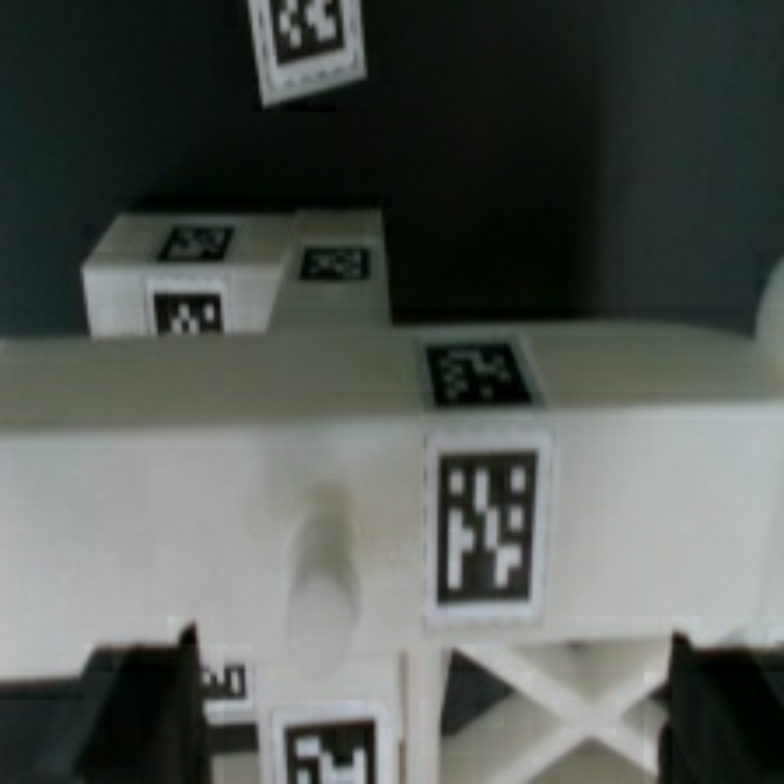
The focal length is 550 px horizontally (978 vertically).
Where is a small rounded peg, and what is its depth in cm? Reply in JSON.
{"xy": [323, 561], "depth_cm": 9.4}
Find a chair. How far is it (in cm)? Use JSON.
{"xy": [386, 439], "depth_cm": 10.4}
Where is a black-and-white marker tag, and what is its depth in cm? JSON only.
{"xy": [488, 526], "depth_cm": 11.0}
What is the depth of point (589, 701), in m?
0.13
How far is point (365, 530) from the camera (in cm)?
10.8
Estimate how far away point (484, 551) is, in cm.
11.1
